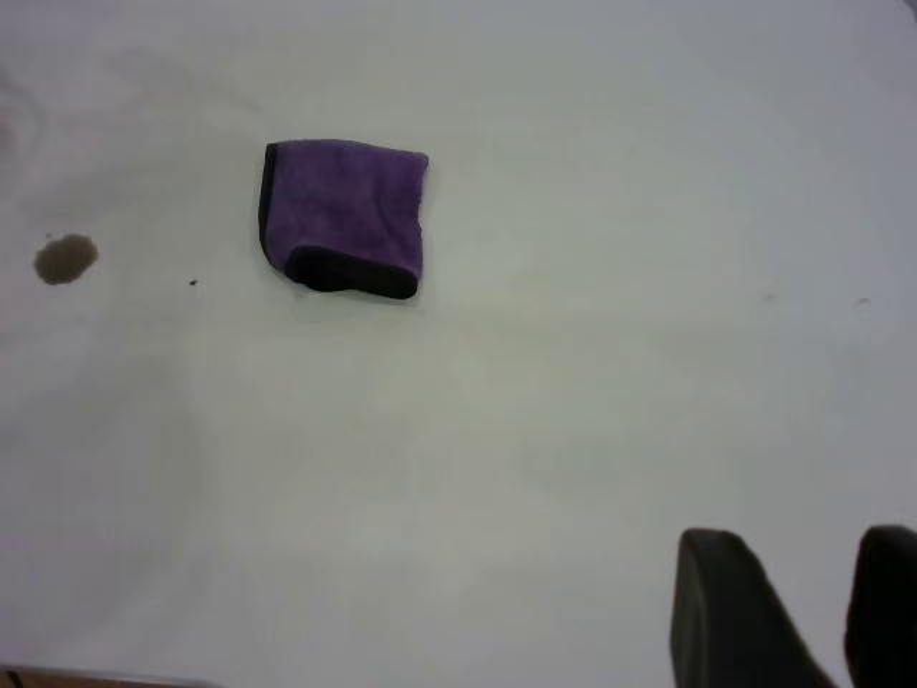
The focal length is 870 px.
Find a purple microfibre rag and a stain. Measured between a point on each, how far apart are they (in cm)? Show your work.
Purple microfibre rag: pixel (338, 222), depth ≈ 58.4 cm
Stain: pixel (68, 257), depth ≈ 57.6 cm
Offset across the image ≈ 17.7 cm
Depth offset = 58.4 - 57.6 = 0.8 cm
Straight-line distance = √(offset across the image² + depth offset²) = √(17.7² + 0.8²) = 17.7 cm
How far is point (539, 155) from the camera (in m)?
0.62
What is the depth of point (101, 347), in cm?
54.2
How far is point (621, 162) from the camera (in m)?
0.62
